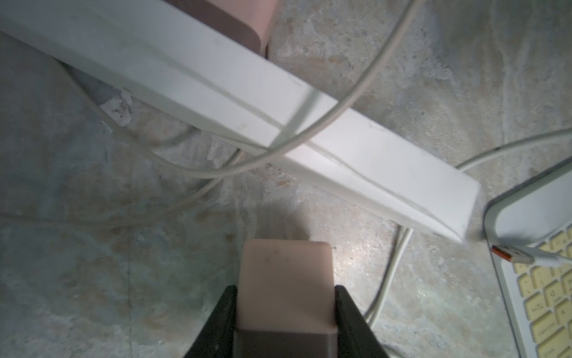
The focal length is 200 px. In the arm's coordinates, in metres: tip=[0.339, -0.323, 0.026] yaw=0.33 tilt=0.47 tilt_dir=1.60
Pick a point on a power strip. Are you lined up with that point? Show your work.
Power strip: pixel (217, 92)
Where the gripper would land: (282, 296)
Error right in the picture ≈ -0.024 m
Error up in the picture ≈ 0.077 m
Picture right, in the arm's axes = (cos(yaw), sin(yaw)) = (cos(0.33), sin(0.33)) = (0.946, 0.324)
Picture up, in the arm's axes = (-sin(yaw), cos(yaw)) = (-0.324, 0.946)
Move = error right × picture right + error up × picture up = -0.024 × (0.946, 0.324) + 0.077 × (-0.324, 0.946) = (-0.048, 0.065) m
Goal = tip + move = (0.339, -0.323) + (-0.048, 0.065) = (0.291, -0.258) m
Length of the move = √((-0.048)² + 0.065²) = 0.081 m
Lined up (within 0.02 m)? 0.081 ≥ 0.02, so no
